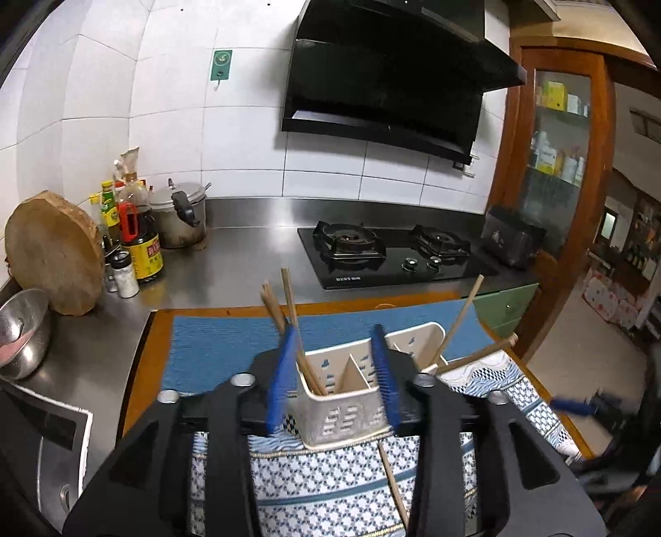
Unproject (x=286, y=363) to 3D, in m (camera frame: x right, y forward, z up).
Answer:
(-0.018, 0.093, -0.037)

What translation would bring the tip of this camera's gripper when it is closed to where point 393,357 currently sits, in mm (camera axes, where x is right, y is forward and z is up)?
(24, -37, -1)

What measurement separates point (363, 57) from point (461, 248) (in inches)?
34.03

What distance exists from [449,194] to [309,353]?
1233mm

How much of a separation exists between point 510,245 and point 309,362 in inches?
43.10

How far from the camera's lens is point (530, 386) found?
1.186 ft

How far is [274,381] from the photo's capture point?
79 mm

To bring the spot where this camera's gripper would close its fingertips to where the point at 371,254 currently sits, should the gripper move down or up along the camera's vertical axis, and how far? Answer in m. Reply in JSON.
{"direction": "up", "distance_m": 0.079}

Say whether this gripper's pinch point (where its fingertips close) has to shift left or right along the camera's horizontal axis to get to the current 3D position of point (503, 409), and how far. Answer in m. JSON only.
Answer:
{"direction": "right", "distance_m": 0.054}

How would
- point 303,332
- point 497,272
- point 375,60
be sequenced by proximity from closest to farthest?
1. point 303,332
2. point 375,60
3. point 497,272

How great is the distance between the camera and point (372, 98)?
79.8cm

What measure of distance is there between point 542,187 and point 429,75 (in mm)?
845

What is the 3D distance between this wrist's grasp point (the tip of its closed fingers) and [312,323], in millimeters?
367

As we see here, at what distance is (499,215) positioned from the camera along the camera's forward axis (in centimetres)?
99.0

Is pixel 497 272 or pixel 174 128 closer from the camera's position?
pixel 174 128

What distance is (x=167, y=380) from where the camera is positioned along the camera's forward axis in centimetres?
31.8

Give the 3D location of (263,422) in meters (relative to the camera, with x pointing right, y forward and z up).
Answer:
(-0.020, 0.062, -0.045)

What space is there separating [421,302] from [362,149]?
0.678m

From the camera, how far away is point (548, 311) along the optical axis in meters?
0.959

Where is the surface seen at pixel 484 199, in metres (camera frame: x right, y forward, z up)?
(0.901, 1.286, 0.405)

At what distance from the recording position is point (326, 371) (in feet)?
0.907

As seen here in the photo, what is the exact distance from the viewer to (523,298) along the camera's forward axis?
962 mm

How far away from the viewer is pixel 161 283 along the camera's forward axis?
570 mm

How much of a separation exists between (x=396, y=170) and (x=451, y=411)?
44.80 inches

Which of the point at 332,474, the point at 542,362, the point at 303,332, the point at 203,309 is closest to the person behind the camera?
the point at 332,474

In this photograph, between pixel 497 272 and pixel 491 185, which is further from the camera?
pixel 491 185

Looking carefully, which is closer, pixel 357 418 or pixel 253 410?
pixel 253 410
